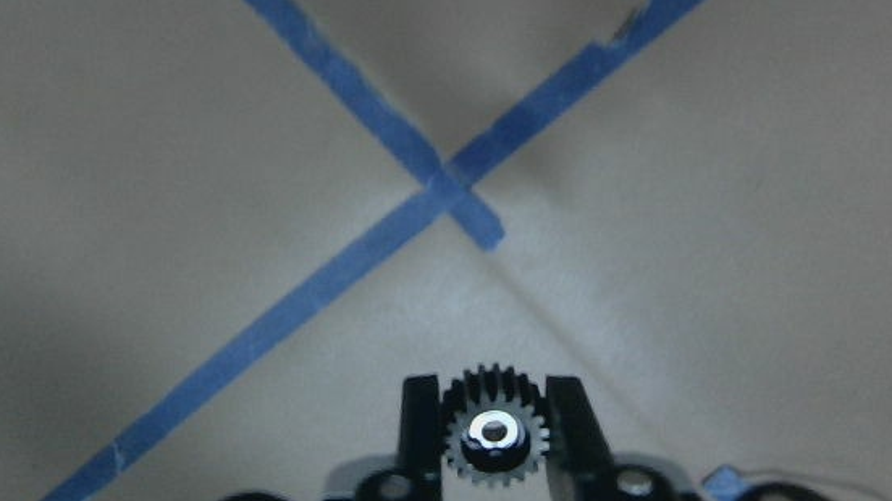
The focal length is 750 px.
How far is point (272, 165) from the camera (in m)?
0.189
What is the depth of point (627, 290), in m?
0.198
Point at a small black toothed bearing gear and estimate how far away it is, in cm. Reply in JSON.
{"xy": [495, 435], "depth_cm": 14.7}
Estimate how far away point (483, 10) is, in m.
0.175
